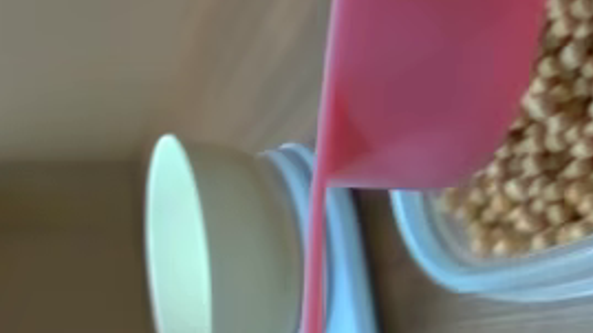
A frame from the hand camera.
Operator: distance from camera to the spot at 437,115 in cm? Round it. Don't use digits.
Robot: twelve centimetres
Operator: Find the real distance, not the image one, between the spot at 437,115 and the spot at 82,155. Give it in cm. Round it. Don't use digits.
Robot: one hundred fifteen centimetres
Operator: Distance from the spot at 234,20 to the spot at 181,65 in cm? Round it. Don't use digits.
Robot: twenty-three centimetres
Operator: Checking: how far is the spot at 525,157 from the spot at 195,283 in cm? Round it. Don't use digits.
Robot: thirty-five centimetres
Operator: Depth to the spot at 181,65, please. Give it in cm. Round it. Don't use digits.
Robot: eighty-eight centimetres
Operator: Distance of the spot at 195,283 from the lens in cm? Round it. Don't use digits.
Robot: fifty-two centimetres
Operator: Which is further off, the spot at 82,155 or the spot at 234,20?
Robot: the spot at 82,155
Operator: Quick one: depth of the spot at 567,144 in cm? Round it. Don't use digits.
Robot: twenty centimetres
